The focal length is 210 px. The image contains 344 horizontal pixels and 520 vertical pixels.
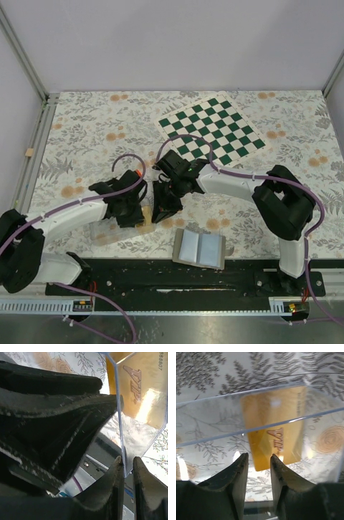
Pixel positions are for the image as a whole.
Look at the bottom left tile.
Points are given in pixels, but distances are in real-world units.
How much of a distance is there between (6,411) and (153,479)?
0.230ft

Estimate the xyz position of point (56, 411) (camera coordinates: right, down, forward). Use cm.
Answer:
(-1.4, -1.3, 11.8)

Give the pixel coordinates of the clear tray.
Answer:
[142,434]

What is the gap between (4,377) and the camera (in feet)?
0.449

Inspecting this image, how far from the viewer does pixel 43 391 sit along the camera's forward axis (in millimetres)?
155

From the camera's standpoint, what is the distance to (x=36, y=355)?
0.887 ft

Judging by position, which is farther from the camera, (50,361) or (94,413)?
(50,361)

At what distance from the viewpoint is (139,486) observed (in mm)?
88

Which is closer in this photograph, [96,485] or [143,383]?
[96,485]

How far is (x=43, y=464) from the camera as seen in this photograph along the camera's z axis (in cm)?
13.4

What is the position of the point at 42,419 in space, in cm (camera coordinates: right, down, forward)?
(-2.2, -0.9, 12.3)

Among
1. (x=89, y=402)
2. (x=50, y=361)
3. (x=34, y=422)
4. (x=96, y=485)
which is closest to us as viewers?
(x=96, y=485)

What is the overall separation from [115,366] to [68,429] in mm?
61

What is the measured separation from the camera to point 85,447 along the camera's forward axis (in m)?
0.157

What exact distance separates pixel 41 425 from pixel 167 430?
110 millimetres

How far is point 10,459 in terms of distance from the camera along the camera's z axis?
0.111 m

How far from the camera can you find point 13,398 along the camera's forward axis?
103mm
